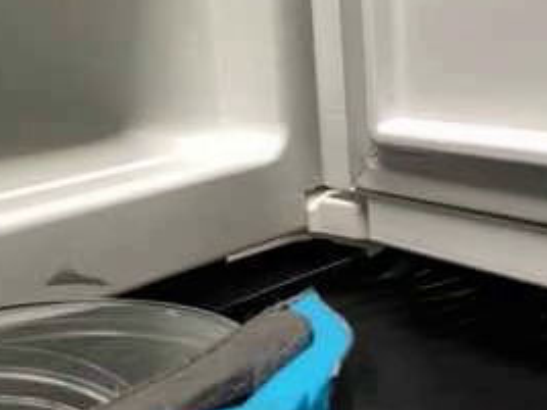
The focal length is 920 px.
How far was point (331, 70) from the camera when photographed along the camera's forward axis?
33.5 cm

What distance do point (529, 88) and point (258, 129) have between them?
0.402ft

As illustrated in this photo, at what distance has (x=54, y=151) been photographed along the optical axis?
386mm

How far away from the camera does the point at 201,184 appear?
32.3cm

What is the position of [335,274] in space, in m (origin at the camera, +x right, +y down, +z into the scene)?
(0.024, 0.027, 0.351)

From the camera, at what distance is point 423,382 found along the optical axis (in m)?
0.301

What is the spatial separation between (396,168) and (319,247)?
0.067 meters

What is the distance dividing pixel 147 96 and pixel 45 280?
0.465ft

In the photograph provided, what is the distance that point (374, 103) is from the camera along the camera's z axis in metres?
0.314

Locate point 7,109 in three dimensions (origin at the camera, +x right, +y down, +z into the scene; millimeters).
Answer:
(-140, -50, 490)

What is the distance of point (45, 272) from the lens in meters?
0.281

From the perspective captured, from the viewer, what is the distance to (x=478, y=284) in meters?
0.386

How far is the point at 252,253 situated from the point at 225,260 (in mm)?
15

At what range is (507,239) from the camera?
281mm

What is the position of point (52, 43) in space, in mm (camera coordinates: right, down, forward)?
(-107, -78, 450)

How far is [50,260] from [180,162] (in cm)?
7.6

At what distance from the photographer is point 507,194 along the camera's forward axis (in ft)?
0.902

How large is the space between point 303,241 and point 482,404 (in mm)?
115
